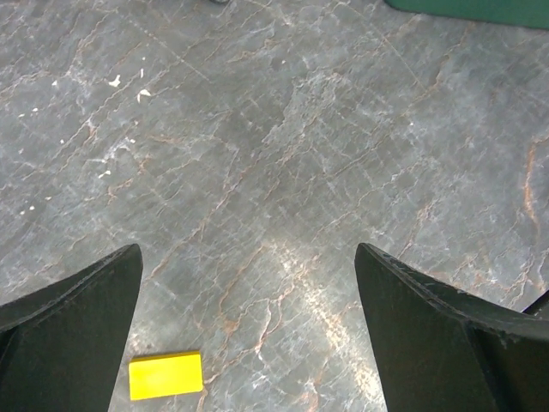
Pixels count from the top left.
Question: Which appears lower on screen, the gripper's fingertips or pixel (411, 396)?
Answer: pixel (411, 396)

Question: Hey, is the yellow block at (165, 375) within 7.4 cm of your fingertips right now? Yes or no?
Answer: no

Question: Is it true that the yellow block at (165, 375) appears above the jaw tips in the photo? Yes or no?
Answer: no

